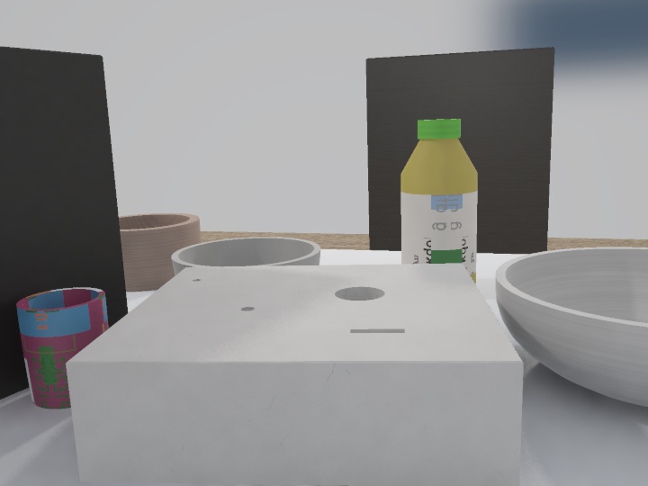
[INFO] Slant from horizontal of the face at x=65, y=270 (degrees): 90 degrees
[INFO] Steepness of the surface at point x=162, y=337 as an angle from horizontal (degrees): 0 degrees
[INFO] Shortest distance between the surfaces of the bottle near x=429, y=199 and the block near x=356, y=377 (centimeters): 8 centimeters
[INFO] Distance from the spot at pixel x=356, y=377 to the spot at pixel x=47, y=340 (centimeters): 15 centimeters
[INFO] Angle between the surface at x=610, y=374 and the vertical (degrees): 29 degrees
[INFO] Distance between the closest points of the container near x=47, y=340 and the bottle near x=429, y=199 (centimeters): 22 centimeters
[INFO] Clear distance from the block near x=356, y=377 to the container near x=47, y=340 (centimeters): 2 centimeters
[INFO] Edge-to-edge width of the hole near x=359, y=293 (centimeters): 2 centimeters
